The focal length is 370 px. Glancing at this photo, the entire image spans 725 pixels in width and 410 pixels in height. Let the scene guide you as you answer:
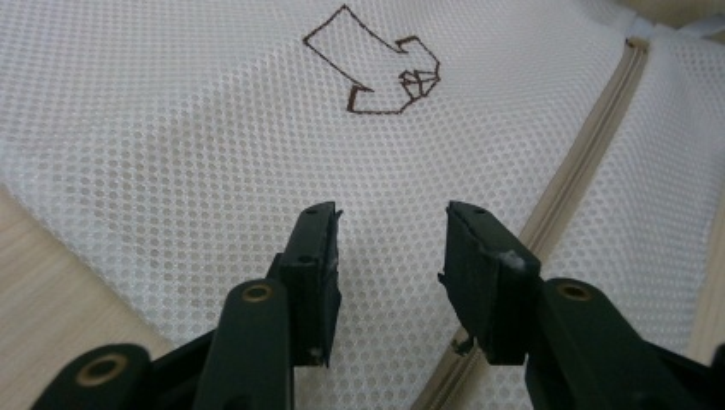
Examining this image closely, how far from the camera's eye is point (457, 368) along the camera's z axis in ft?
0.319

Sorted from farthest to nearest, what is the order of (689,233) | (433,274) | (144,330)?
(689,233) > (433,274) > (144,330)

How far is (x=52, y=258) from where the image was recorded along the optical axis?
0.322 ft

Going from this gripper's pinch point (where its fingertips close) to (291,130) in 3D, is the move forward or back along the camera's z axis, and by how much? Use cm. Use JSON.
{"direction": "forward", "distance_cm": 3.9}

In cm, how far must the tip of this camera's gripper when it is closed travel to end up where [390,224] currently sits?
1.9

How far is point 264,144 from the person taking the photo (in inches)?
5.65

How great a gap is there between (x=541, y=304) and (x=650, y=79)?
0.633ft

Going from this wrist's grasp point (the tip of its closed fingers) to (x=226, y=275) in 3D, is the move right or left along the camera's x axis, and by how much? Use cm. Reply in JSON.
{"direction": "left", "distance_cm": 5.0}

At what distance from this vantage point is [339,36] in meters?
0.184

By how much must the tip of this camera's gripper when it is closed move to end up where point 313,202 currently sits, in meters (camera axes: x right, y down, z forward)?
(-0.027, -0.008, 0.019)

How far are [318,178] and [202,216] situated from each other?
43 millimetres

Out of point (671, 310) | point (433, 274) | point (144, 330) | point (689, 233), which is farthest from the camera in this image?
point (689, 233)

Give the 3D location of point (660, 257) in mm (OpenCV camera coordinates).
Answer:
(120, 21, 149)

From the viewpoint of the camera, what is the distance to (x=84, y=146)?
0.115m

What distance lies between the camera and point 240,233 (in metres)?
0.118

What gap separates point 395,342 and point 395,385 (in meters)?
0.010

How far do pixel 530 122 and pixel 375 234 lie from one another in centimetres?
9.8

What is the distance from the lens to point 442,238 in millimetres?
128

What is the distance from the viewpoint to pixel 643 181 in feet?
0.536

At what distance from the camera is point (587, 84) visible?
7.37 inches

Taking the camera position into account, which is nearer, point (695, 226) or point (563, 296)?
point (563, 296)

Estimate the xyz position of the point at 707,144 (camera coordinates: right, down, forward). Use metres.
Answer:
(0.175, -0.031, 0.188)

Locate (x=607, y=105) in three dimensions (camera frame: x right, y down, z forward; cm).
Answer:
(12.0, -4.9, 18.1)

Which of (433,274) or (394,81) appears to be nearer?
(433,274)

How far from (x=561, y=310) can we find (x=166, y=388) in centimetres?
6.7

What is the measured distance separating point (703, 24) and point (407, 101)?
19.6cm

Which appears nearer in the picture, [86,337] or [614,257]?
[86,337]
